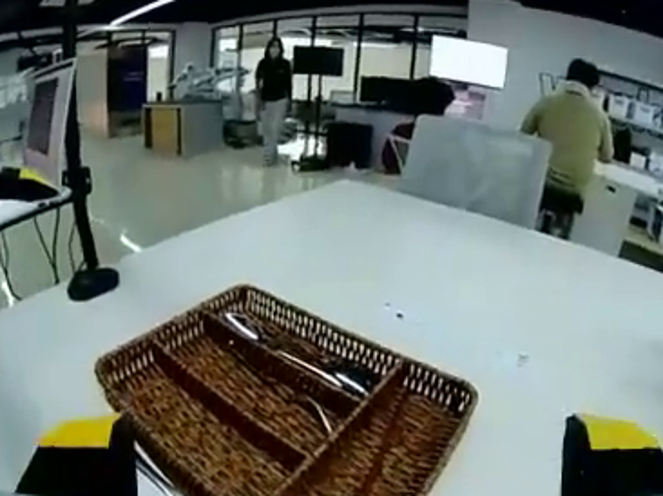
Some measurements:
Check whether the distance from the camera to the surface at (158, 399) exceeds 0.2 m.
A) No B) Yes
B)
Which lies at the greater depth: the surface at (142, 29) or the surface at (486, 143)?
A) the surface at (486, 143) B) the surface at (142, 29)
B)
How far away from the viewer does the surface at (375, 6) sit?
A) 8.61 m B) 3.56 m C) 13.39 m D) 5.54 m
D)
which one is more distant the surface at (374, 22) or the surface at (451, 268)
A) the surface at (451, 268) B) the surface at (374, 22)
B)
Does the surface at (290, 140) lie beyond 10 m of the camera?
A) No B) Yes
A)
